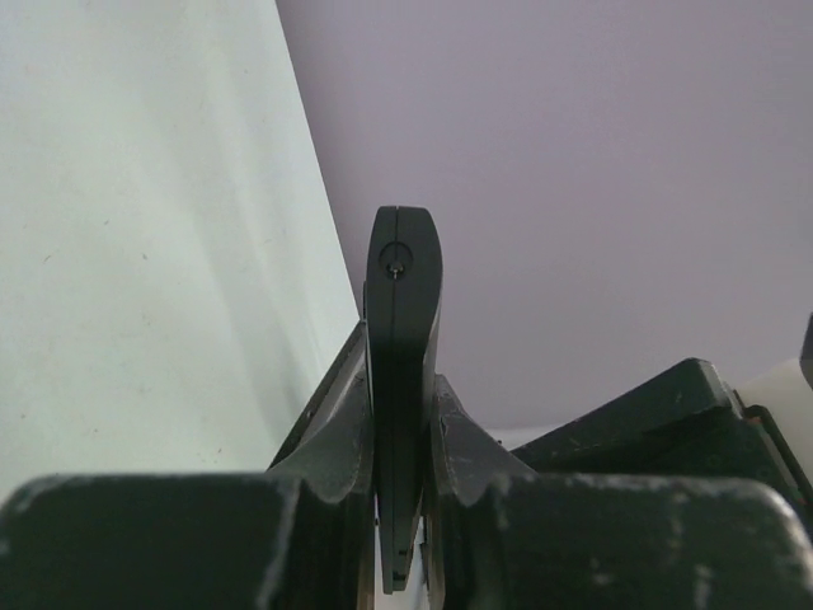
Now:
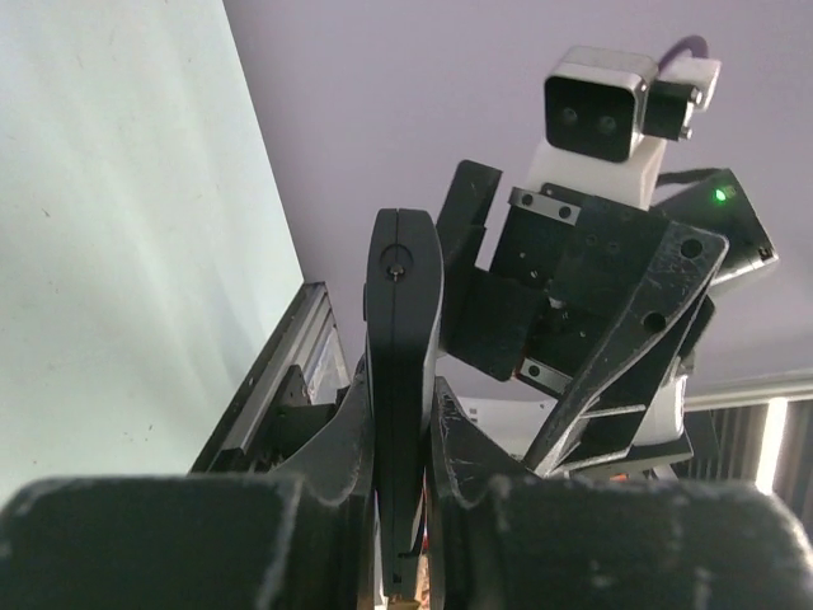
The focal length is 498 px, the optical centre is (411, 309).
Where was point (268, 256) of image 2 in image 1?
[327, 296]
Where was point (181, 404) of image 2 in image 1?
[245, 431]
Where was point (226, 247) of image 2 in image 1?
[290, 287]
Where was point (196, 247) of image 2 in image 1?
[263, 287]
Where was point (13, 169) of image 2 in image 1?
[122, 220]
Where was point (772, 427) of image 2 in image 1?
out of view
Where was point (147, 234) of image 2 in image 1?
[223, 275]
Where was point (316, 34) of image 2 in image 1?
[376, 94]
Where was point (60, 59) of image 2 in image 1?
[162, 127]
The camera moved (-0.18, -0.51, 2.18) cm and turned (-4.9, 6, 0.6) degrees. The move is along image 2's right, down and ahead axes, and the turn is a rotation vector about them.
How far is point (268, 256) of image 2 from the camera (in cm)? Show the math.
Match in image 1: (327, 296)
Lens distortion: small
Without the rotation = (327, 296) rotated by (4.9, -6, -0.6) degrees = (271, 254)
Disparity in x = 271 - 268 = 3 px, too small to triangulate
Estimated depth ≈ 59.3 cm
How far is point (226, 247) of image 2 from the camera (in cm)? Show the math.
Match in image 1: (290, 287)
Lens distortion: small
Without the rotation = (290, 287) rotated by (4.9, -6, -0.6) degrees = (231, 244)
Disparity in x = 231 - 226 = 5 px, too small to triangulate
Estimated depth ≈ 49.2 cm
